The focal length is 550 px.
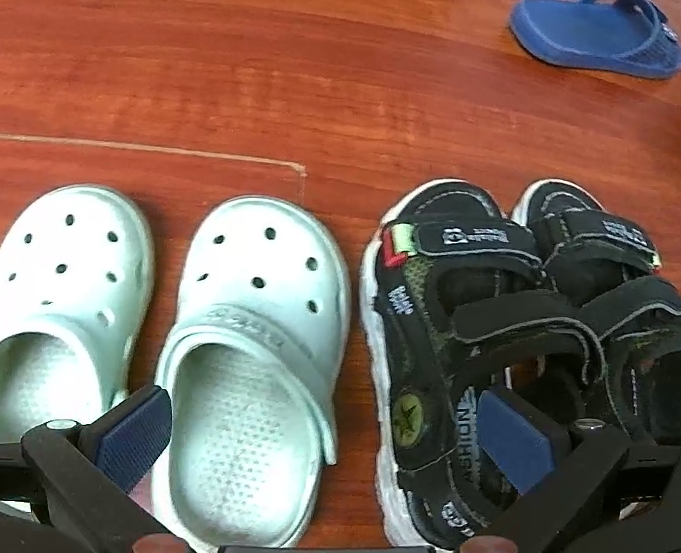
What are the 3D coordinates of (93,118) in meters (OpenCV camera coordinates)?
(-0.150, -0.096, 0.305)

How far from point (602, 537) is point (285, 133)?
0.299m

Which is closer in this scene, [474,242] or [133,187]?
[474,242]

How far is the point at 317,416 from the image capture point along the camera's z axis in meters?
0.217

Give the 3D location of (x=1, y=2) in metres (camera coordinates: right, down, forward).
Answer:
(-0.257, -0.207, 0.326)

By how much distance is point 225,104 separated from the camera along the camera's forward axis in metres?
0.325

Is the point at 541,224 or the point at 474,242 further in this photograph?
the point at 541,224

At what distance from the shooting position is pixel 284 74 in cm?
34.4

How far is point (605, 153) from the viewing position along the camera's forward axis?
1.244ft

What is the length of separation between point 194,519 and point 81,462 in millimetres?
151

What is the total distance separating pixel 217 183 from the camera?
30.4cm

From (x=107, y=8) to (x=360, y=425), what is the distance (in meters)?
0.326

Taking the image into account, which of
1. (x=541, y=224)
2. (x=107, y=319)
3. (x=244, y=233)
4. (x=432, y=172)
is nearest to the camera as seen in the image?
(x=107, y=319)

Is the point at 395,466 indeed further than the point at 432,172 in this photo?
No

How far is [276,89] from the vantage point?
1.108 feet

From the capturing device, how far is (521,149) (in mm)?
360

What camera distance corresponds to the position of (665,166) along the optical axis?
39.0cm

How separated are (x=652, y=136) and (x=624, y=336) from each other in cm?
26.3

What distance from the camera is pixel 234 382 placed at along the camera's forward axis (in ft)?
0.778

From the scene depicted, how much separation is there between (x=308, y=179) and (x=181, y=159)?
0.075 m

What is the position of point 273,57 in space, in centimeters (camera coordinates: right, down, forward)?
(-4.4, -14.5, 34.7)

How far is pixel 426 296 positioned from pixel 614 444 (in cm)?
16.3

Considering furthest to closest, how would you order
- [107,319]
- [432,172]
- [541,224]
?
[432,172]
[541,224]
[107,319]
